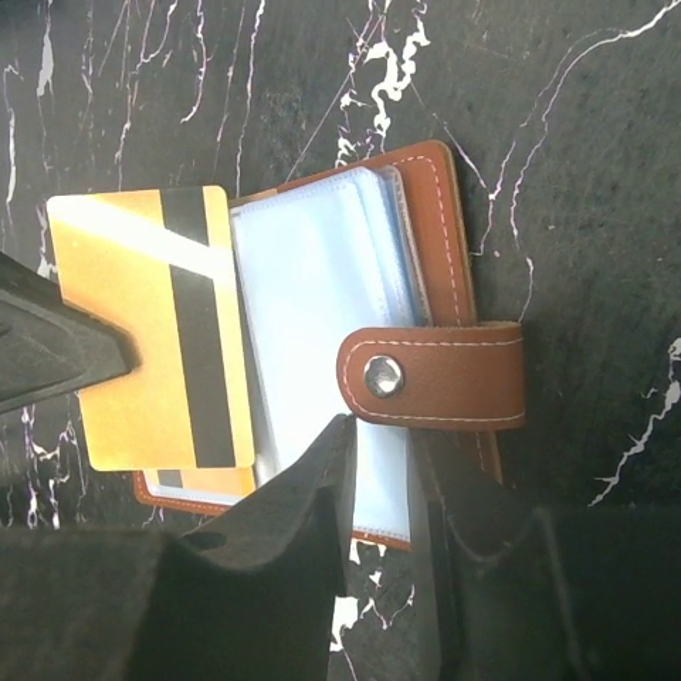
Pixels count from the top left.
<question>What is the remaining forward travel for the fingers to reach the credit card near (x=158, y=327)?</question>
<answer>4.0 cm</answer>
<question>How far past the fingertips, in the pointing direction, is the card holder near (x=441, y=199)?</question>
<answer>2.8 cm</answer>
